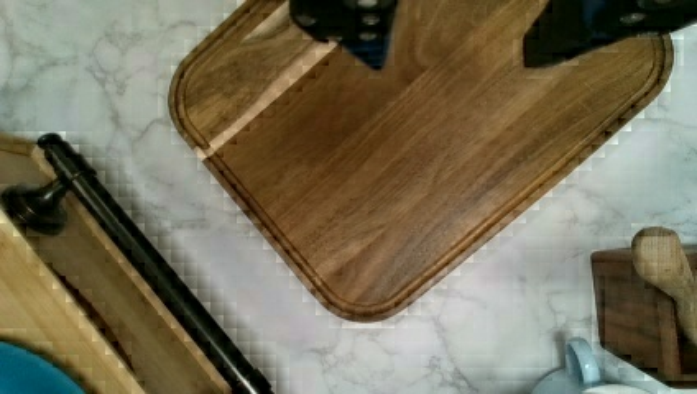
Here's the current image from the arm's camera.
Measured point to point, the dark wooden cutting board seen at 428,164 and pixel 53,276 are three hundred four millimetres apart.
Measured in 3D, the distance from pixel 590,237 to pixel 48,214 is four hundred fifty millimetres.
The camera sees pixel 13,169 at a depth of four hundred twenty-seven millimetres.
The dark wooden cutting board seen at 428,164 is at a depth of four hundred fifty-two millimetres.
Pixel 590,237 sits four hundred forty-eight millimetres from the camera.
